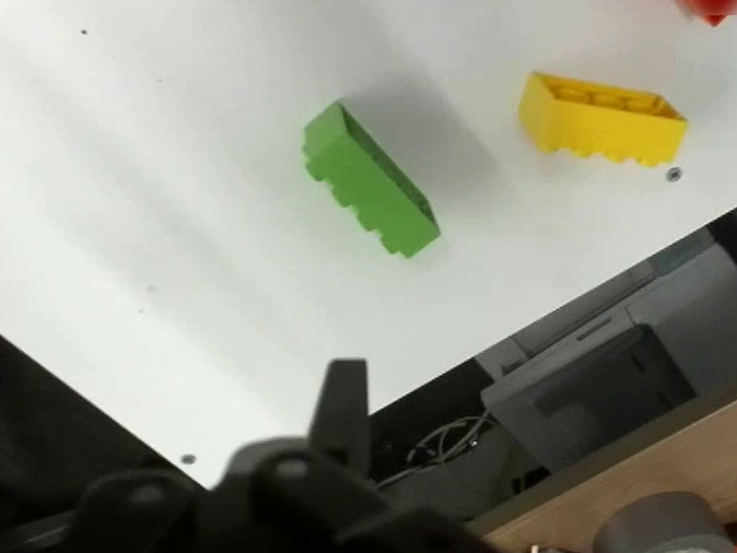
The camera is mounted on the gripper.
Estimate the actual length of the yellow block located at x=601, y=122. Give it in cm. That's around 7.0 centimetres.
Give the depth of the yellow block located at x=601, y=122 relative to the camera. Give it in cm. 32.7 centimetres or so.
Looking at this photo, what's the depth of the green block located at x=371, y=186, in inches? Close to 12.8 inches.
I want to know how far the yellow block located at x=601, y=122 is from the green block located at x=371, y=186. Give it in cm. roughly 9.7 centimetres
